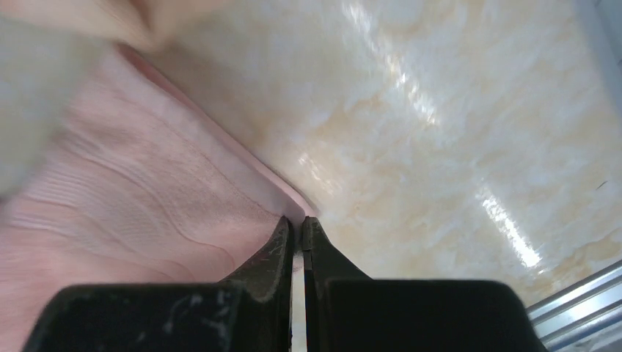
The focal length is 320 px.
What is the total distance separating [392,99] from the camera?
0.205 meters

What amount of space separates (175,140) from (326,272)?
0.166m

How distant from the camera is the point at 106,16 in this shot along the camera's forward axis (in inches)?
5.96

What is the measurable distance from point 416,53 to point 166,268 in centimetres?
23.8

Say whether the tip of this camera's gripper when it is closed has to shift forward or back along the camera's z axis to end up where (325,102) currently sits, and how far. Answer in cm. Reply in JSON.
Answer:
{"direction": "forward", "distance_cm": 5.5}

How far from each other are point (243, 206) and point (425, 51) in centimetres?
15.8

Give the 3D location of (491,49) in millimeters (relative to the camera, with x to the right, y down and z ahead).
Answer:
(111, -79, 193)

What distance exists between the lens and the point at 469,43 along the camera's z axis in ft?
0.629

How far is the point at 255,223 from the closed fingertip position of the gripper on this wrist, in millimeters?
92

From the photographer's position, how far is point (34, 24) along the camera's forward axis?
7.05 inches

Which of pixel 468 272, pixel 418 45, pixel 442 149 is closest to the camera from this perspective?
pixel 418 45

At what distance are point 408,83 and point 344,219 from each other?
0.351 ft

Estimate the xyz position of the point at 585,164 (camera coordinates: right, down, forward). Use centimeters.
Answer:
(20.0, -1.0, 22.8)

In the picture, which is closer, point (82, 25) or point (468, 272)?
point (82, 25)

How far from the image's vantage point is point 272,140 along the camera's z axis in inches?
8.43

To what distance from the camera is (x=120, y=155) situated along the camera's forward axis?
8.35 inches

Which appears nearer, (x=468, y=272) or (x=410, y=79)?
(x=410, y=79)

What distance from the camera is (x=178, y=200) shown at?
0.734ft

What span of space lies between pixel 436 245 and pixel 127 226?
9.37 inches

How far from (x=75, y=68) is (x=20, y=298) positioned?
0.195m

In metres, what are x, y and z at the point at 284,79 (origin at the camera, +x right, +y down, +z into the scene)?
(-0.016, -0.061, 0.198)

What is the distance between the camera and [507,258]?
264mm

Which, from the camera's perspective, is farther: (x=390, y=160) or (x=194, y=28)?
(x=390, y=160)

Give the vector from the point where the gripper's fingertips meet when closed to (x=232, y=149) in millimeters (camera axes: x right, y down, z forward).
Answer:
(-49, -39, 65)

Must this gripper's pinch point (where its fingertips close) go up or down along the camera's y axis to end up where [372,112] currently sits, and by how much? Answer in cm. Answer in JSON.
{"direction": "up", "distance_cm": 6.3}

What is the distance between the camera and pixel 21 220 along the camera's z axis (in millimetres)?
229

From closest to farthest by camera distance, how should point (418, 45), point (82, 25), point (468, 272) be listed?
point (82, 25) → point (418, 45) → point (468, 272)
